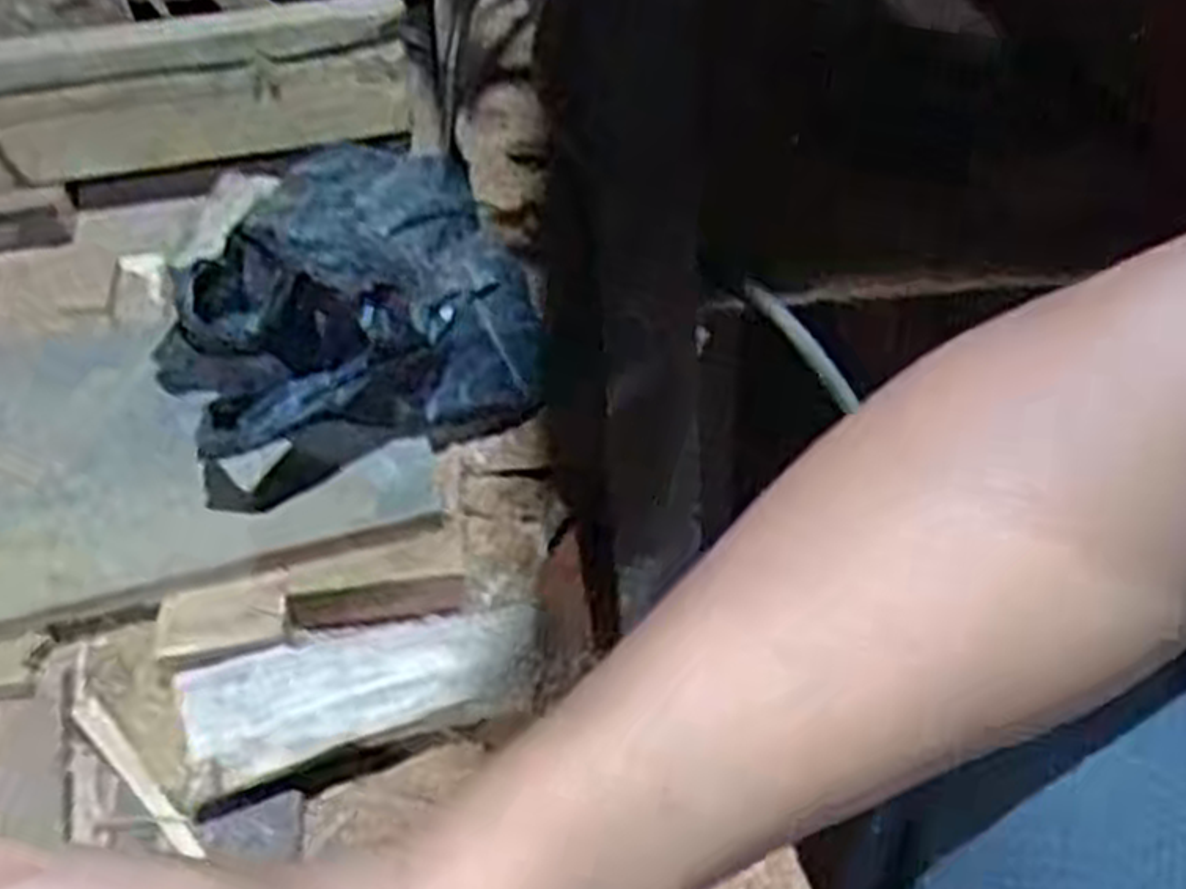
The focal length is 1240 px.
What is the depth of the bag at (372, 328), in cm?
86.5
